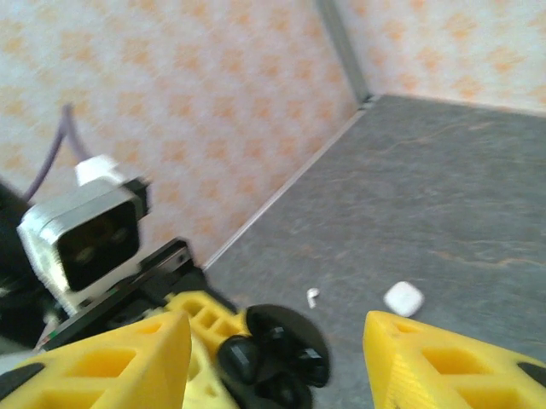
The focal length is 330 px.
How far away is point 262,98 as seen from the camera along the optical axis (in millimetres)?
768

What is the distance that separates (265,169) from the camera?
2.770ft

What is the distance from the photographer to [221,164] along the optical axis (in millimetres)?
773

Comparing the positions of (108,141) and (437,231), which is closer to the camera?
(437,231)

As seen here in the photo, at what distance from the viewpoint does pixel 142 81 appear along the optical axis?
2.049 feet

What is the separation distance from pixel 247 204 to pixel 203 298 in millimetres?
671

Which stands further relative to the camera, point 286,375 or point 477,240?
point 477,240

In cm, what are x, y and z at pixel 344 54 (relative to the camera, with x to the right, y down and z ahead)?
(16.7, -36.4, 81.7)

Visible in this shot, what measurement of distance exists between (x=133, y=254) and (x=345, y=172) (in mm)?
599

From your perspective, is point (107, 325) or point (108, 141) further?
point (108, 141)

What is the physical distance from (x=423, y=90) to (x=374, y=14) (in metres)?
0.197

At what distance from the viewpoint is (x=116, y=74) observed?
23.57 inches

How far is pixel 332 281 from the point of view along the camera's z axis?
0.566 metres

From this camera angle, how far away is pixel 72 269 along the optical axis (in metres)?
0.148

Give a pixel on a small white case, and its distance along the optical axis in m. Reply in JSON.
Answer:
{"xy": [403, 298], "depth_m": 0.467}

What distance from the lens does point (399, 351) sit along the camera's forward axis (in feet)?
0.226

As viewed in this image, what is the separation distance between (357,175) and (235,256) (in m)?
0.313

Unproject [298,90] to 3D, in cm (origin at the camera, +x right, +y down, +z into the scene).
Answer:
(5.3, -27.0, 81.0)
